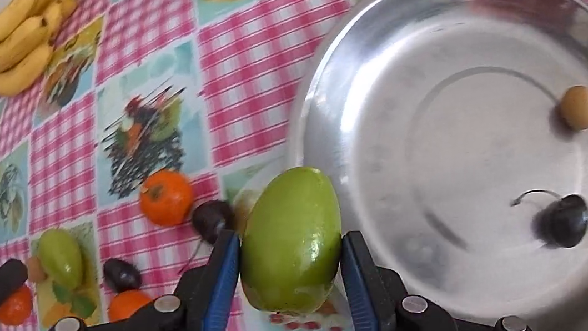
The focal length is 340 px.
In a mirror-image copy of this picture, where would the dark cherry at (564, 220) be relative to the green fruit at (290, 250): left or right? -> Left
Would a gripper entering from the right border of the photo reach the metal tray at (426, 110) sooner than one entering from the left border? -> Yes
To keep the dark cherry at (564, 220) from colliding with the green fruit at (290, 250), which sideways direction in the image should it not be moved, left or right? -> Left
